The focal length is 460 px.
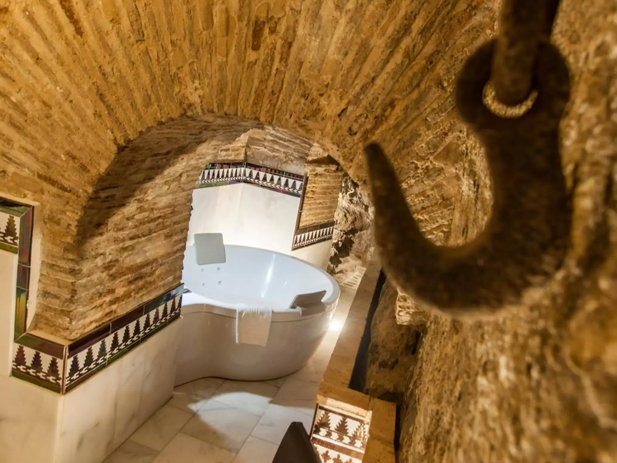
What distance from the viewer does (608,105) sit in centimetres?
33

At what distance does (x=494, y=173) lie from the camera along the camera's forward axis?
0.40 metres

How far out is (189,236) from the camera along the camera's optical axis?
4589mm

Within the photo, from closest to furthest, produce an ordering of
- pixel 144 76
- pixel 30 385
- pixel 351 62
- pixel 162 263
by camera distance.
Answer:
pixel 351 62, pixel 144 76, pixel 30 385, pixel 162 263

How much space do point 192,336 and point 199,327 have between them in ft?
0.27

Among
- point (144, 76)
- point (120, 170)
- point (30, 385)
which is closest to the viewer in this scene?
point (144, 76)

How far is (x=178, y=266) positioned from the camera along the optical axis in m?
3.09

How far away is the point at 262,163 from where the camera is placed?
5.42m

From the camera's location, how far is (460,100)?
46cm

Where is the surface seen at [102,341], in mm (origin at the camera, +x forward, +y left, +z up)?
(2516, 1121, -592)

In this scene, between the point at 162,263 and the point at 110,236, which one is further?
the point at 162,263

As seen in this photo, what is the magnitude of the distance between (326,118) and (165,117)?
25.3 inches

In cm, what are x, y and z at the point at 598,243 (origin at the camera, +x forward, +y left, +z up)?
(31, -20, -1)

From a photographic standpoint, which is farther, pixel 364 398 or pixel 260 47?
pixel 364 398

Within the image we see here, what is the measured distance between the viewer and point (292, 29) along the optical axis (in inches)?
55.0

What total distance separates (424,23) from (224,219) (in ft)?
13.9

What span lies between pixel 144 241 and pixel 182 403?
1436 millimetres

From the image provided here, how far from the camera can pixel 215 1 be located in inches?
57.3

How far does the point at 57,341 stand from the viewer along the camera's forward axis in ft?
7.48

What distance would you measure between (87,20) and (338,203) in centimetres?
480

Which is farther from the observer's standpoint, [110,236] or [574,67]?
[110,236]

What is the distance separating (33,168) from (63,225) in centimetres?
28

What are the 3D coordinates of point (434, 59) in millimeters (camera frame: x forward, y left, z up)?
(1243, -345, 473)
